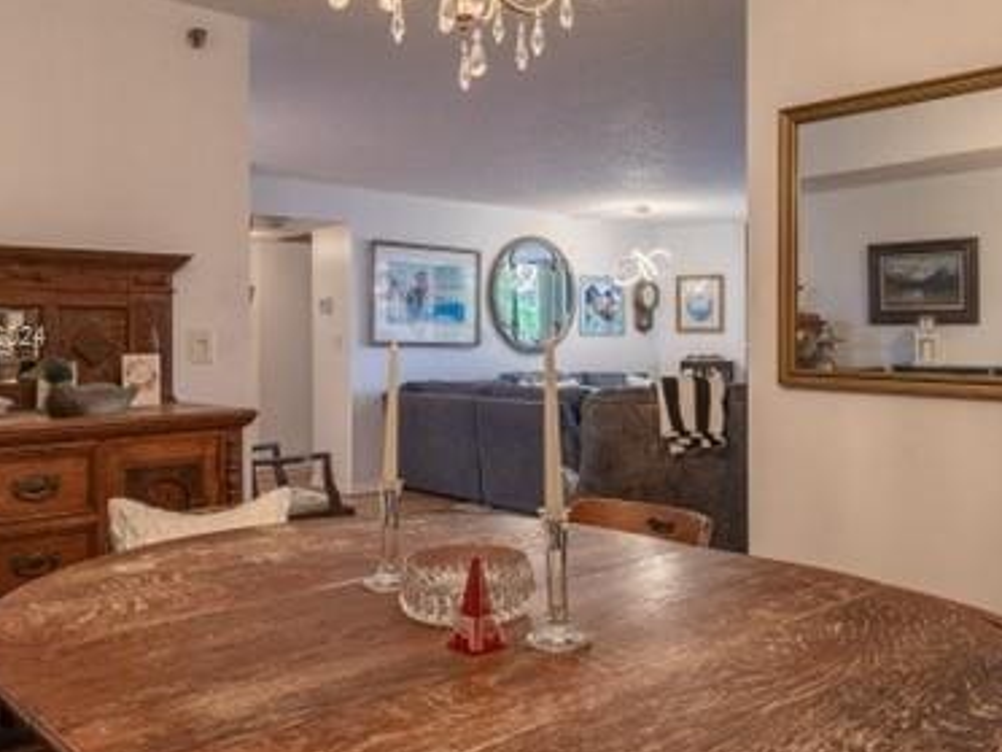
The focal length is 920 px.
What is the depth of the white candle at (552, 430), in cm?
124.1
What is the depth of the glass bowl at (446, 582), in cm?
137.5
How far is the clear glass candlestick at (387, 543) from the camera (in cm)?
159.6
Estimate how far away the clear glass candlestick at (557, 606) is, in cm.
126.5
